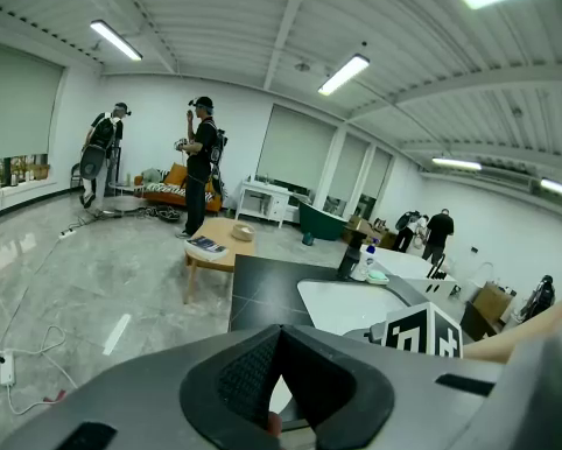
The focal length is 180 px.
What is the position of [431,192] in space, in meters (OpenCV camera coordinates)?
(4.392, -1.023, 4.245)

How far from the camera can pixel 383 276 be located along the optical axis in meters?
0.656

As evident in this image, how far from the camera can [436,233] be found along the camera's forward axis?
9.835 ft

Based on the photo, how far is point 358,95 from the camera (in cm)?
269.4

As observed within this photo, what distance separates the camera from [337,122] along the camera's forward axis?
12.232ft

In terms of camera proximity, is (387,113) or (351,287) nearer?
(351,287)

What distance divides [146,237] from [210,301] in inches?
51.73

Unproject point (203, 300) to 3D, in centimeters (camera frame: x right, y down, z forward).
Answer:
(-62.1, 59.5, 125.1)

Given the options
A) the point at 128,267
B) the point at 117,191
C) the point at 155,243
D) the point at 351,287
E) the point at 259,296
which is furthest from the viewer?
the point at 117,191

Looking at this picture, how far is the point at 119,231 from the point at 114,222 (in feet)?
1.119

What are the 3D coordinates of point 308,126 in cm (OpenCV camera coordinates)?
(61.6, -222.1, 370.8)

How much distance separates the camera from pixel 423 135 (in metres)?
3.023

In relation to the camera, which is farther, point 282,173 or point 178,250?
point 282,173

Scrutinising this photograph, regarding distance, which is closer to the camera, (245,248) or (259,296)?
(259,296)

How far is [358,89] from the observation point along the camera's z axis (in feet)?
8.258

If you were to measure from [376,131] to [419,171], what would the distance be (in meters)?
2.098

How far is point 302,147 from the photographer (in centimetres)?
383.0

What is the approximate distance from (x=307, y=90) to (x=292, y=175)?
181.4 centimetres

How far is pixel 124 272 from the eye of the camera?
1185 millimetres

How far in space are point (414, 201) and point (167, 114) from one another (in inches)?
267.15

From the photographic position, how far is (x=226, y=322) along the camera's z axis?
1126mm

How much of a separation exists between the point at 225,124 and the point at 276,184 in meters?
1.698

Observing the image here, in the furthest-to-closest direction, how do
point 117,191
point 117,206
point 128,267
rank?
point 117,191, point 117,206, point 128,267
